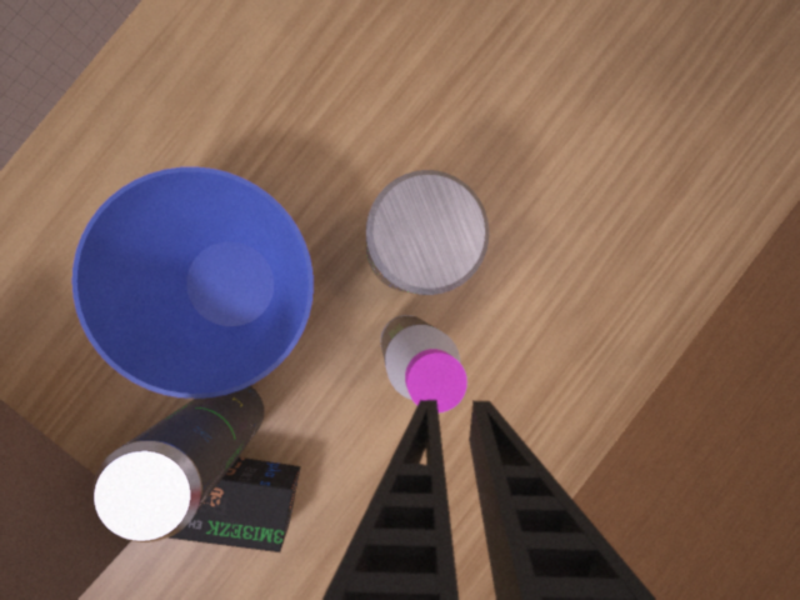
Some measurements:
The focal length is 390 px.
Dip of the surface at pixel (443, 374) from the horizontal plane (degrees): 0
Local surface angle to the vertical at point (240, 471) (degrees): 0
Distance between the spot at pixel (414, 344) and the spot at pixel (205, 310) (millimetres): 196
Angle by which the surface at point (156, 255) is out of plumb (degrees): 35
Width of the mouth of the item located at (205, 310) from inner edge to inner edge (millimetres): 146
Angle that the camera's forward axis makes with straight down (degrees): 5
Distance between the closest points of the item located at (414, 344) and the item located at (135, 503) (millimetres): 108
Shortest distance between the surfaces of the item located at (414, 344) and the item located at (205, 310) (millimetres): 56
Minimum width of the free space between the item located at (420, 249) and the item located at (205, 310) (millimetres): 39
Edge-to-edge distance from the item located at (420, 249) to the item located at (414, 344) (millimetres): 20
